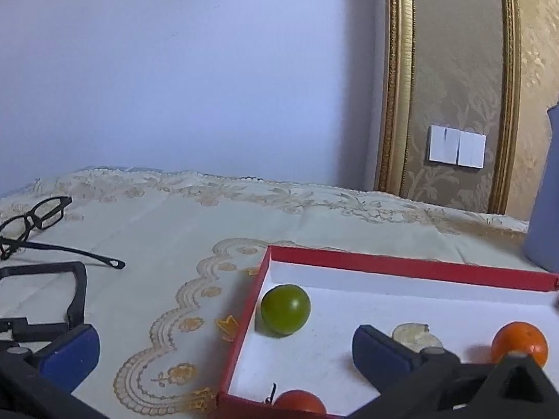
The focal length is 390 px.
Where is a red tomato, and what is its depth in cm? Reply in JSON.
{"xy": [293, 400], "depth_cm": 16.8}
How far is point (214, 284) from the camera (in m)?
0.333
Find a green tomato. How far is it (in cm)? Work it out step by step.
Pixel: (284, 307)
Edge pixels: (264, 323), (307, 294)
Span in pixels = sqrt((307 - 264)^2 + (323 - 294)^2) = 52 px
Real span ≈ 3.5 cm
Distance from the camera = focal length * real span / span in pixels = 390 * 3.5 / 52 = 26.2 cm
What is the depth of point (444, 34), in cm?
75.4
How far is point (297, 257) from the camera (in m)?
0.327
